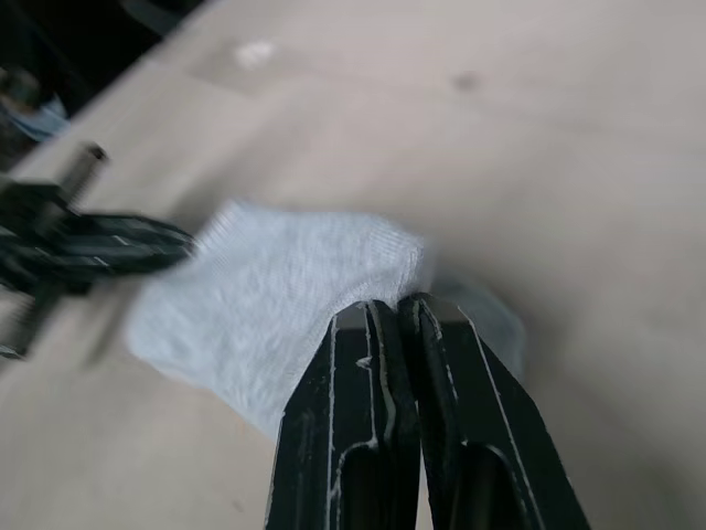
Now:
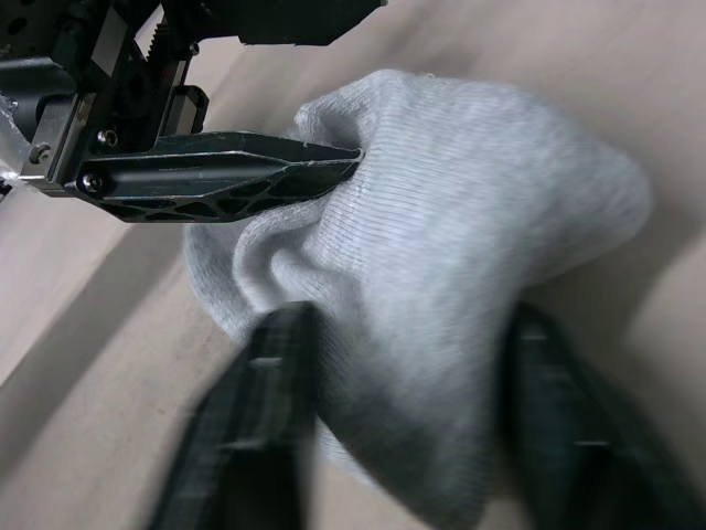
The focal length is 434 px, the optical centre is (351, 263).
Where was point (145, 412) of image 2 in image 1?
[62, 393]
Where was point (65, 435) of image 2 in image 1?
out of view
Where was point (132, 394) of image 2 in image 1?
[53, 382]
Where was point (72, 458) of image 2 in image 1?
out of view
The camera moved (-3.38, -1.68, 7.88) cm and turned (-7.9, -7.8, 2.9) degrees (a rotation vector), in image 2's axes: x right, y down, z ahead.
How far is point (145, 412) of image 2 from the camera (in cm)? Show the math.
Match in image 1: (62, 393)
Lens distortion: small
Corrected for the turn = (62, 393) rotated by (7.9, 7.8, -2.9) degrees = (153, 334)
Disparity in y = 334 - 412 = -78 px
Pixels from centre = 334 - 263 = 71 px
Depth = (focal length * move down - pixels from centre * move ahead) / disparity = (434 * (-1.68) - 71 * 7.88) / (-78) = (-729.12 - 559.48) / (-78) = -1288.6 / (-78) = 16.5 cm
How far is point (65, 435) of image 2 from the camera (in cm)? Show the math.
Match in image 1: out of view, so can't triangulate
Depth: about 19.3 cm
